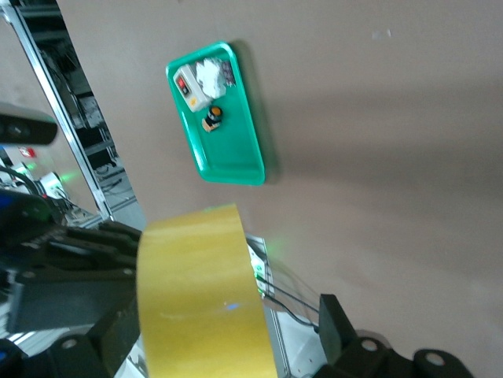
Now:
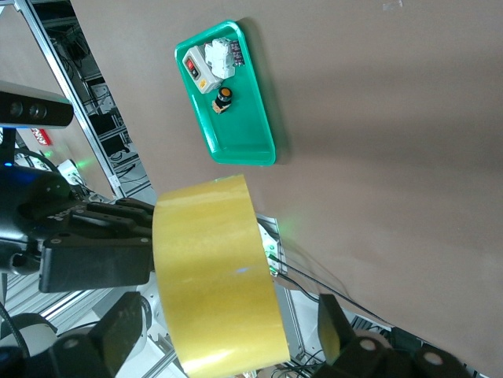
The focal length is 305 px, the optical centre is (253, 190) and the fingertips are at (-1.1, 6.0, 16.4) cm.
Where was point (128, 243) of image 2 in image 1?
[109, 276]
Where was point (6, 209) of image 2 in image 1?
out of view
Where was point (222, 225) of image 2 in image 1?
[212, 260]
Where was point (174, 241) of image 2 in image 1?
[160, 278]
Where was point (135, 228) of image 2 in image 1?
[118, 257]
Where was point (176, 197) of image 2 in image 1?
[165, 227]
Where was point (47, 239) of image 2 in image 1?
[20, 271]
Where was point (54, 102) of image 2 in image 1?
[37, 122]
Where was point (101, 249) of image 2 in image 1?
[79, 283]
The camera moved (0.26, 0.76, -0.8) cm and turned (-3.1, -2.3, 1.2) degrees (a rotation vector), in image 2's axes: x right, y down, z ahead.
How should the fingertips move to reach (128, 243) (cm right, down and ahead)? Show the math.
Same point in image 1: (109, 276)
Lens distortion: small
With the camera's turn undone = (109, 276) rotated by (3.1, 2.3, -1.2) degrees = (127, 260)
Disparity in y = 260 - 243 = 17 px
Pixels from centre = 260 - 190 = 70 px
Depth = (focal length * move down - pixels from centre * move ahead) / disparity = (305 * 0.76 - 70 * (-0.8)) / 17 = (231.8 - (-56)) / 17 = 287.8 / 17 = 16.9 cm
Right of the camera = (x - centre x) * depth / focal length = (128 - 253) * 16.9 / 305 = -6.9 cm
Down from the camera = (y - centre y) * depth / focal length = (243 - 190) * 16.9 / 305 = 2.9 cm
From the fingertips = (right, down, depth) - fingertips = (-6.9, 2.9, 16.9) - (-1.1, 6.0, 16.4) = (-5.8, -3.1, 0.5) cm
Between the fingers? no
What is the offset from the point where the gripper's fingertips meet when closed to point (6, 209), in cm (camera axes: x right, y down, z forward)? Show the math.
Same point in image 1: out of view, so can't triangulate
Estimated depth ≈ 17.3 cm
Right of the camera ≈ -14.2 cm
Down from the camera ≈ 1.1 cm
From the fingertips = (right, down, depth) - fingertips = (-14.2, 1.1, 17.3) - (-1.1, 6.0, 16.4) = (-13.1, -4.9, 0.9) cm
Between the fingers? no
